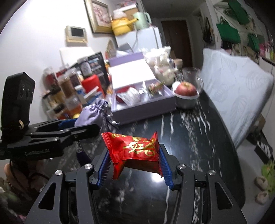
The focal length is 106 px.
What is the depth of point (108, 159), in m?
0.094
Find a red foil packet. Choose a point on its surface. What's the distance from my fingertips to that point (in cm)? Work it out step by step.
Where the fingertips would meet: at (136, 146), depth ≈ 12.9 cm
Red foil packet: at (135, 150), depth ≈ 9.1 cm
Forward = object depth - fingertip depth = 9.1 - 12.9 = -3.8 cm
Right of the fingertips ≈ -0.1 cm
Down from the fingertips ≈ -0.8 cm
Distance = √(forward² + right² + down²) = √((-3.8)² + (-0.1)² + (-0.8)²) = 3.9 cm
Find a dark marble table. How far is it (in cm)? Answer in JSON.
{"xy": [197, 137], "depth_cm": 24.6}
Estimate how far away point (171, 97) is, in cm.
33.6
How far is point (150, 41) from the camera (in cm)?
94.8
